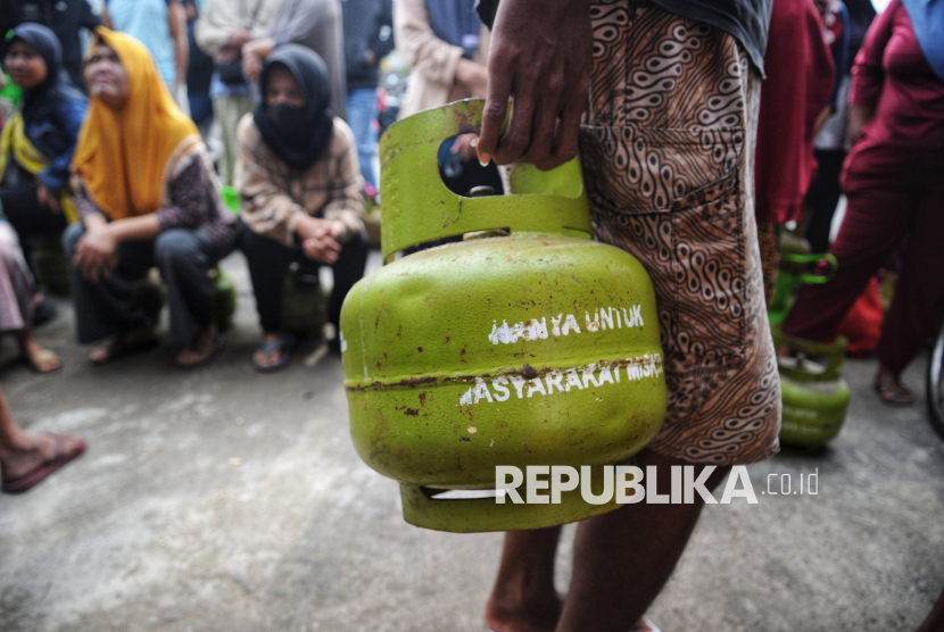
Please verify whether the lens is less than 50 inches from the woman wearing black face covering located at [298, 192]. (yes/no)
no

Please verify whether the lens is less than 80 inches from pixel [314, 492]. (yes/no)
yes

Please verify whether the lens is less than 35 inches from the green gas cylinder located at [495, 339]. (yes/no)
yes

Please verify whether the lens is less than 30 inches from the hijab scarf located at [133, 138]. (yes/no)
no

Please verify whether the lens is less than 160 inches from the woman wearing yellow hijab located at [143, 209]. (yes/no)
yes

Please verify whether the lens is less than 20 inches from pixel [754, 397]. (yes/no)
no

